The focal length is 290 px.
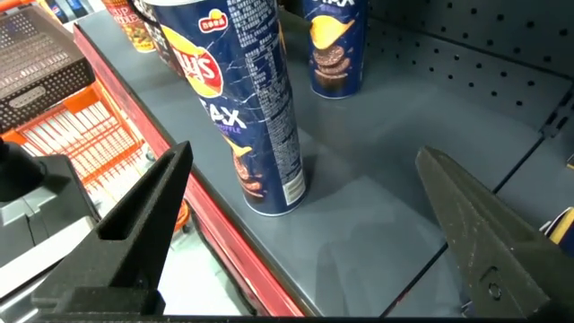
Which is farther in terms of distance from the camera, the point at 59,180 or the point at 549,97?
the point at 59,180

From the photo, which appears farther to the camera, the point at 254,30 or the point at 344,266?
the point at 344,266

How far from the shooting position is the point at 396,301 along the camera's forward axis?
0.223 metres

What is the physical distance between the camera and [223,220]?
0.294 metres

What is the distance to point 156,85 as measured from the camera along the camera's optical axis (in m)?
0.468

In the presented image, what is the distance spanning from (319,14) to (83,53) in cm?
62.6

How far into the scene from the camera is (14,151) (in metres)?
0.459

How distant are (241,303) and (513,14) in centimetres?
107.9

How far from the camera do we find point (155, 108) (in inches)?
16.99

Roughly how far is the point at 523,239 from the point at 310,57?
32.0cm

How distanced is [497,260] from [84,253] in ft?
0.335

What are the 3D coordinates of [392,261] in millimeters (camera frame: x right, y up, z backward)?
(89, -84, -242)

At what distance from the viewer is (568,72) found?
256mm

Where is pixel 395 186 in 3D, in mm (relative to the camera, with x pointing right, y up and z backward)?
(109, -25, -288)

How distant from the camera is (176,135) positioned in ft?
1.252

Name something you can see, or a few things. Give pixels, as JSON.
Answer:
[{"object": "orange cart basket", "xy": [80, 134]}]

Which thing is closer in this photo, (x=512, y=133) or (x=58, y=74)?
(x=512, y=133)

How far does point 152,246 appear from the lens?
8.0 centimetres
